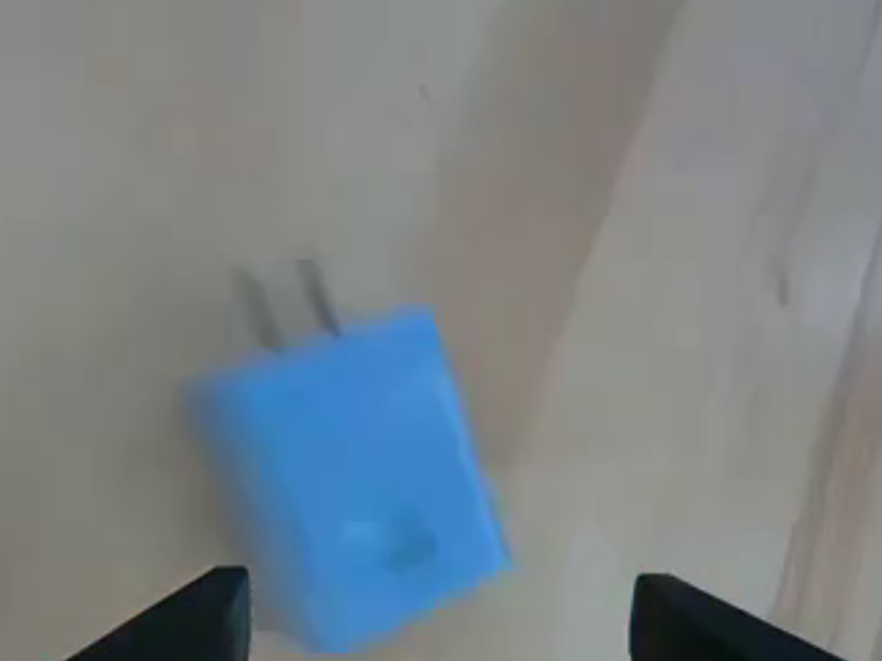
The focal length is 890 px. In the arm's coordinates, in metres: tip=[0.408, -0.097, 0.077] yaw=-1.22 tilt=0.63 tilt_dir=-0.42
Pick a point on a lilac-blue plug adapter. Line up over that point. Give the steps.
Lilac-blue plug adapter: at (353, 479)
Going straight down, the gripper lands at: (229, 579)
Offset right in the picture ≈ 0.014 m
Offset up in the picture ≈ 0.019 m
Picture right, in the arm's axes = (cos(yaw), sin(yaw)) = (cos(-1.22), sin(-1.22)) = (0.344, -0.939)
Picture up, in the arm's axes = (-sin(yaw), cos(yaw)) = (0.939, 0.344)
Move = offset right × picture right + offset up × picture up = 0.014 × (0.344, -0.939) + 0.019 × (0.939, 0.344) = (0.023, -0.007) m
Goal = tip + move = (0.408, -0.097) + (0.023, -0.007) = (0.431, -0.104) m
Distance to move = √(0.023² + (-0.007)²) = 0.024 m
Lined up to begin with (within 0.02 m)? 0.024 ≥ 0.02, so no
